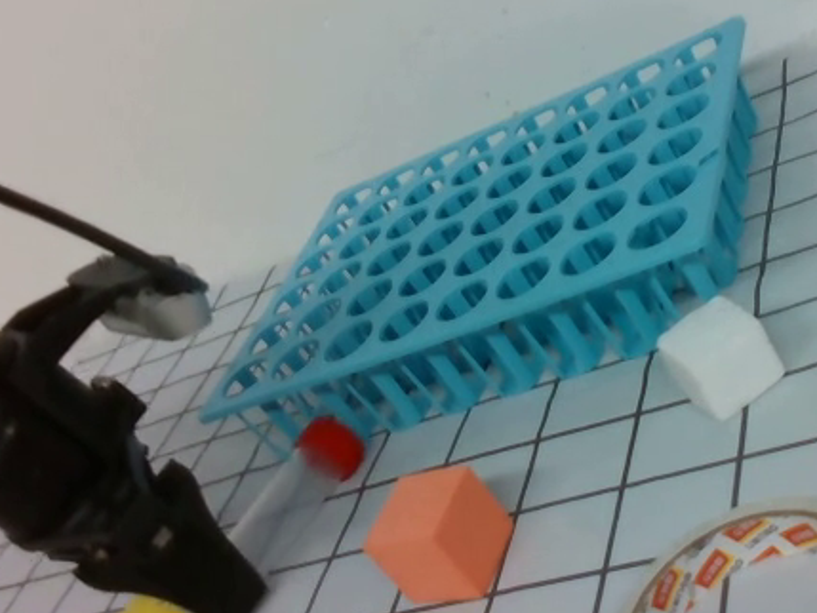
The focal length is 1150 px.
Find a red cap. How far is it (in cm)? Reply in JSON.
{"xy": [334, 450], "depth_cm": 52.1}
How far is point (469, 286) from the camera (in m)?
0.498
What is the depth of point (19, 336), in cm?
40.7
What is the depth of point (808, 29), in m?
0.617
